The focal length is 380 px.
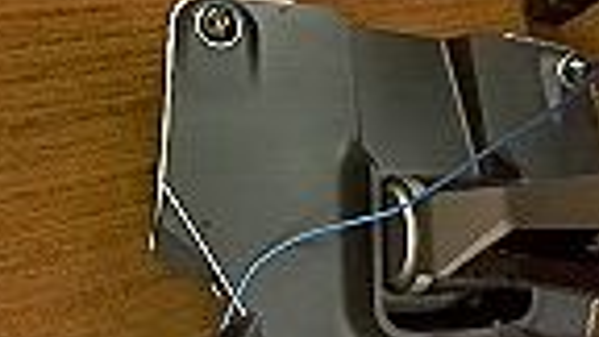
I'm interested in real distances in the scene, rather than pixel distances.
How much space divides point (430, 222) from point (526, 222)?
0.267 feet

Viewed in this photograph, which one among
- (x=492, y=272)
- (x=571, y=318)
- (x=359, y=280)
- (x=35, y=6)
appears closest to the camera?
(x=492, y=272)

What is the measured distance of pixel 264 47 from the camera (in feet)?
1.509

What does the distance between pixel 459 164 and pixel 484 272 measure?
0.247 meters

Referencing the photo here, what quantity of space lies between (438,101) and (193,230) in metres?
0.382

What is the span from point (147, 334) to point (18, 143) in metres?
0.401

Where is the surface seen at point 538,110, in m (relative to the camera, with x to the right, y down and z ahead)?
(0.369, -0.090, 0.566)

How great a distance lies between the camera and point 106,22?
2.332 ft

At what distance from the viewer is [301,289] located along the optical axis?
0.389 meters

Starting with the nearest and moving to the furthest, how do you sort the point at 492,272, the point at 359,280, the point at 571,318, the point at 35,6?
the point at 492,272 < the point at 359,280 < the point at 571,318 < the point at 35,6

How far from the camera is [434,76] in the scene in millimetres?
554

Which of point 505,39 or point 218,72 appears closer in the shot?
point 218,72

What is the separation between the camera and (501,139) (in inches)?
20.88

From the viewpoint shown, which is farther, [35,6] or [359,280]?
[35,6]

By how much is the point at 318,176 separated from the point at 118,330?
0.453m

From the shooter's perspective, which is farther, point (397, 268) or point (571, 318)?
point (571, 318)

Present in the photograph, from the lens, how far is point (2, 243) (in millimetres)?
635

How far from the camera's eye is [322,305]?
388mm

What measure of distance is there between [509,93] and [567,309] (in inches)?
12.41

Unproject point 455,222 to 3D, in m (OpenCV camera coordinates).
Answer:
(0.135, 0.047, 0.320)

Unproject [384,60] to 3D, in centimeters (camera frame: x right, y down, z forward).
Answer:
(12.1, -15.3, 52.9)

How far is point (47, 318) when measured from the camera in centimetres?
63.0

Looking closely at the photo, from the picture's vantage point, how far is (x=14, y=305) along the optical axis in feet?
2.050
